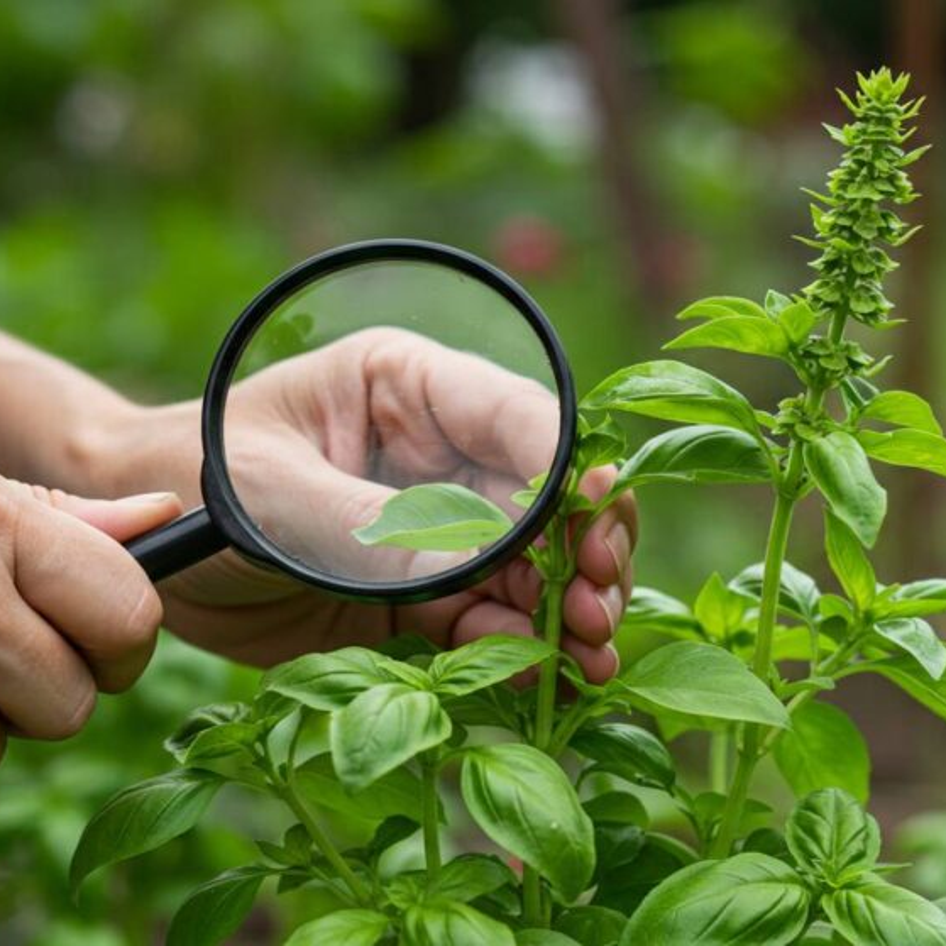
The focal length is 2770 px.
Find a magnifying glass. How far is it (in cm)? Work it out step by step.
Location: (374, 420)
Edge pixels: (132, 555), (552, 325)
Size in the image = √((552 - 132)² + (555 - 325)²) = 479 px
True size ≈ 11.4 cm
Distance = focal length × true size / size in the image = 2770 × 11.4 / 479 = 65.9 cm
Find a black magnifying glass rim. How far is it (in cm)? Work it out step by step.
Location: (266, 308)
Edge pixels: (200, 476), (567, 368)
Size in the image = √((567 - 200)² + (476 - 368)²) = 383 px
True size ≈ 8.9 cm
Distance = focal length × true size / size in the image = 2770 × 8.9 / 383 = 64.4 cm
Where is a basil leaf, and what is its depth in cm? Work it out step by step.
Location: (723, 904)
Edge pixels: (627, 926), (808, 892)
Size in the image = √((808 - 627)² + (926 - 892)²) = 184 px
True size ≈ 3.8 cm
Distance = focal length × true size / size in the image = 2770 × 3.8 / 184 = 57.2 cm
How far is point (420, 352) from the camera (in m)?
0.670
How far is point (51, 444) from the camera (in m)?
0.739
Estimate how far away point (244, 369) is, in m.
0.682
